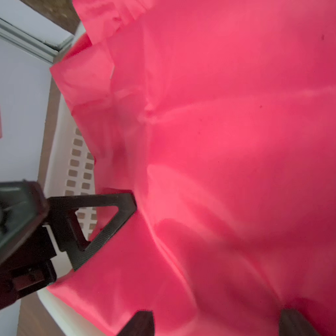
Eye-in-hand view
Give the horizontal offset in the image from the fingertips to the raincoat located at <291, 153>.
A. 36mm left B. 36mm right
B. 36mm right
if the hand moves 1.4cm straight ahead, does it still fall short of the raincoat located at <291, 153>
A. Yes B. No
A. Yes
